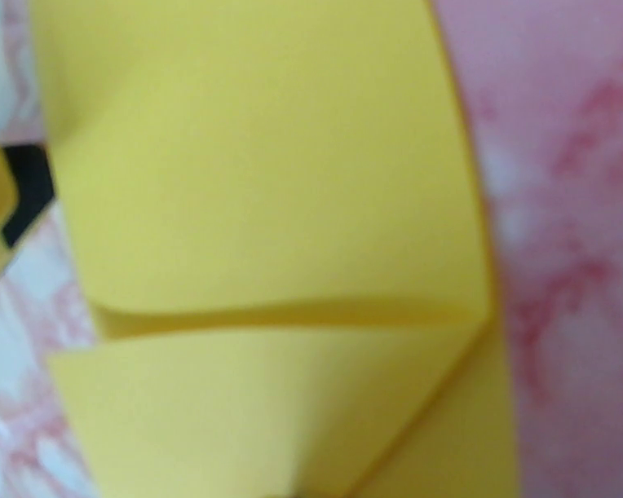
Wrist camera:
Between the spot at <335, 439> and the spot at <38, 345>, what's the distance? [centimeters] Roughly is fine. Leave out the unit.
12
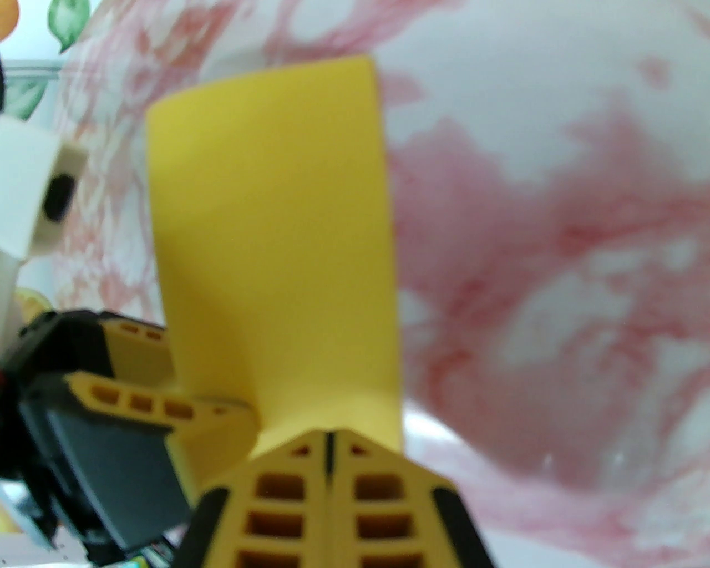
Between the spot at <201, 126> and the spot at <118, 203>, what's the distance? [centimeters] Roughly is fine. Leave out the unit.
16
